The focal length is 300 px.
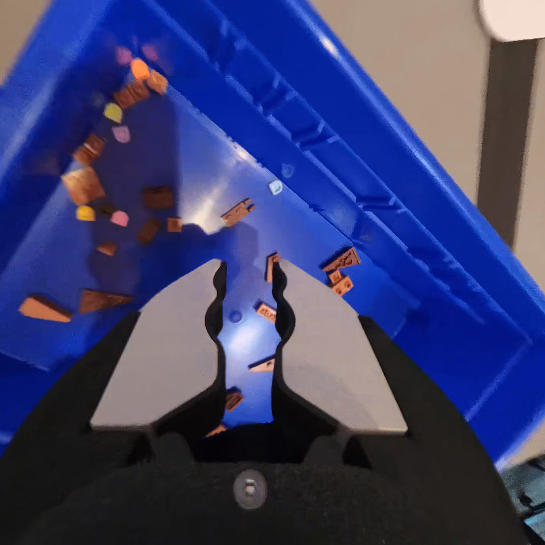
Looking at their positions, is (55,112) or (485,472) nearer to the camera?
(485,472)

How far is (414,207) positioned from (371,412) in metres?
0.099

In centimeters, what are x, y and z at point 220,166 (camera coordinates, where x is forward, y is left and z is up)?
(17.9, 3.3, 6.3)

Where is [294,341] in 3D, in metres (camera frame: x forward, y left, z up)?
(0.085, -0.006, -0.020)

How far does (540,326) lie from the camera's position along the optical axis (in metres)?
0.169

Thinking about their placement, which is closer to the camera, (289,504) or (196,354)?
(289,504)

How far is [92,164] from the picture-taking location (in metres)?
0.157

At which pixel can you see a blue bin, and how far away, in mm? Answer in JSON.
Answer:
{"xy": [241, 44], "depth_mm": 104}

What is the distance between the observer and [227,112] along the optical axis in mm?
153

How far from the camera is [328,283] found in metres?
0.225

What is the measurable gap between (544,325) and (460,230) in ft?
0.277

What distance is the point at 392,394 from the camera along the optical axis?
72mm

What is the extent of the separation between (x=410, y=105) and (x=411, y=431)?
0.719 feet

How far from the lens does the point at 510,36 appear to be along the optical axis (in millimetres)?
221

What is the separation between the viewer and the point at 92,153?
15.4cm

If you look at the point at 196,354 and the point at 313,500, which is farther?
the point at 196,354

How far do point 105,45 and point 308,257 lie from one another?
15.7cm

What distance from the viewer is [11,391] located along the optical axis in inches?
5.84
